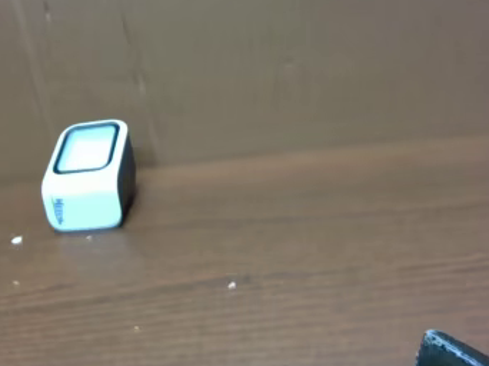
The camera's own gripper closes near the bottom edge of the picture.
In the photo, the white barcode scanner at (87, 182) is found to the left of the gripper.
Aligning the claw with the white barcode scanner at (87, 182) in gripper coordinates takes 11 cm left and 14 cm down.
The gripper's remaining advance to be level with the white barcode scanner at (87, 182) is 39 cm.
